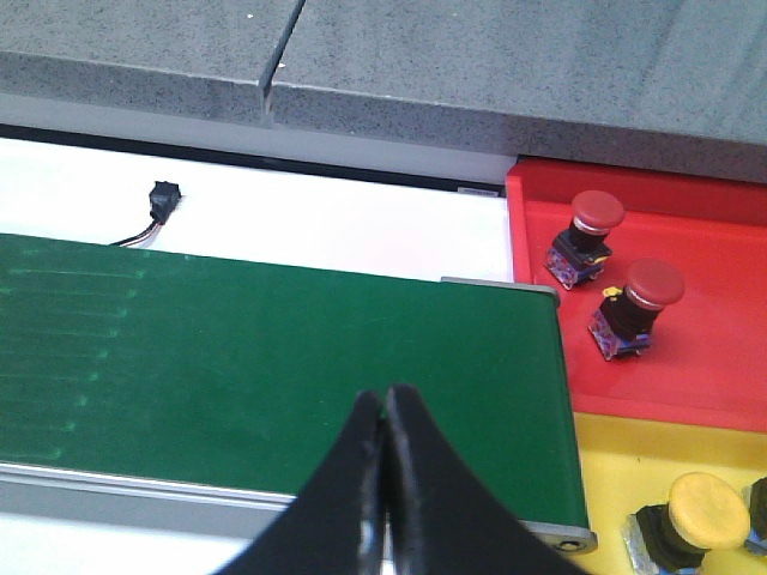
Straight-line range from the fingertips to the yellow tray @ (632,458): 12.7 in.
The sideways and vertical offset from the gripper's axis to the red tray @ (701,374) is 9.1 in to the right and 5.8 in down.
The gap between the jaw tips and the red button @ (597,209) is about 14.1 in.
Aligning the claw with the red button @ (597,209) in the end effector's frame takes 6.2 in to the right and 1.4 in down.
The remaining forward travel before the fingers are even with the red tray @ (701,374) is 10.8 in.
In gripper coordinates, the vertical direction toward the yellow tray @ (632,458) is down.
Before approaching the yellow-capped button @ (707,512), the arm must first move 6.2 in to the right and 5.5 in down.
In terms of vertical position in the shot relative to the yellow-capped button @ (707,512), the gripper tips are further up.
